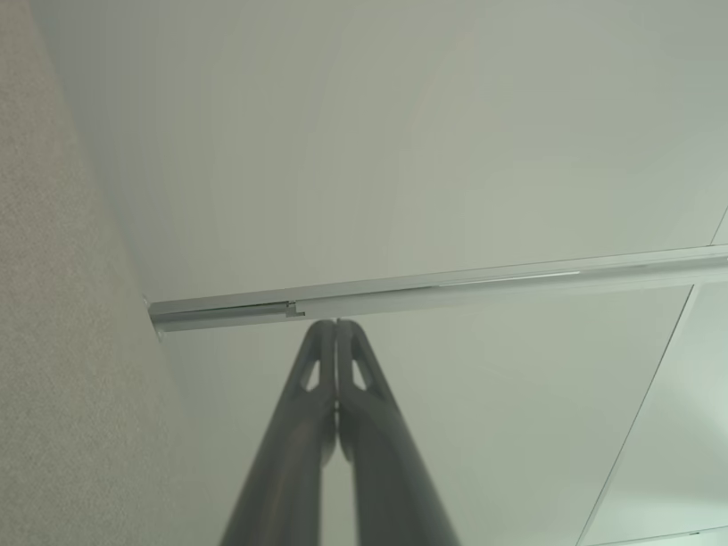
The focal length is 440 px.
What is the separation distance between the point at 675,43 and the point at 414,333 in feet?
1.872

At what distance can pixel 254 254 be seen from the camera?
697 millimetres

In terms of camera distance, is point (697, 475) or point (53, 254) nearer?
point (53, 254)

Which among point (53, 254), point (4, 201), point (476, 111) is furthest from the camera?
point (476, 111)

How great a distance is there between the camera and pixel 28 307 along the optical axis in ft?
0.755

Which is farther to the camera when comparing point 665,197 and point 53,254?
point 665,197

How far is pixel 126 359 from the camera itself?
0.342m

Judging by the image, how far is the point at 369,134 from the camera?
62.5cm

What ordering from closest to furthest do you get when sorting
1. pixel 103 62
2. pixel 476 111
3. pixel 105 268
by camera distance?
pixel 105 268, pixel 103 62, pixel 476 111

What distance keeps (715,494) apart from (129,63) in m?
1.715

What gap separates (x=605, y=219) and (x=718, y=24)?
0.951 ft

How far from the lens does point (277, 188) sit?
64.5 cm

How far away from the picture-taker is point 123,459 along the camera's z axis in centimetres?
30.6

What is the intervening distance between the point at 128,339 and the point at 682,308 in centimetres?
95.4

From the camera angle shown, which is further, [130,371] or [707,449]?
[707,449]

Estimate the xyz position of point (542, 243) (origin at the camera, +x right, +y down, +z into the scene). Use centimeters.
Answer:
(29.9, -4.9, 75.4)

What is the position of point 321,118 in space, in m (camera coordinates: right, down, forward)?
(-0.059, -0.209, 0.605)

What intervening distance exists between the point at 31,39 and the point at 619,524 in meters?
1.627

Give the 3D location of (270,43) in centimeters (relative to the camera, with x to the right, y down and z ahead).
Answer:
(-11.6, -28.3, 55.0)

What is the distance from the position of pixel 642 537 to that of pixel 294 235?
1.436m

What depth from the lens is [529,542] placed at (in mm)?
1238

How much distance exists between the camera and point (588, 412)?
0.978 metres

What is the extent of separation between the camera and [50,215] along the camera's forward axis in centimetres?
26.8
